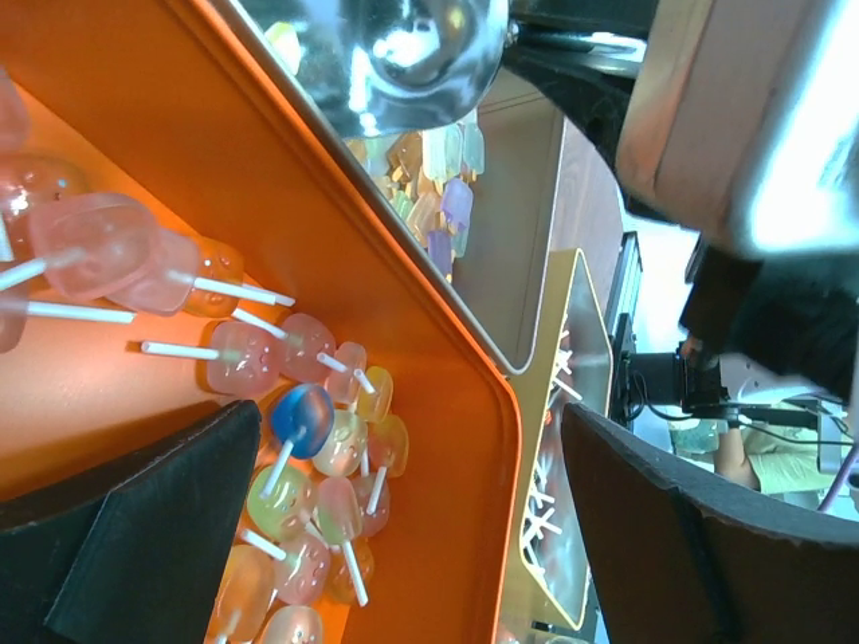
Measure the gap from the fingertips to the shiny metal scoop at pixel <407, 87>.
Approx. 10.1 centimetres

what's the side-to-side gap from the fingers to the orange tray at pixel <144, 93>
4.9 centimetres to the left

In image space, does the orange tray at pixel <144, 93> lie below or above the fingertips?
Above

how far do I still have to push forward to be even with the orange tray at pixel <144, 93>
Approx. 2.0 centimetres

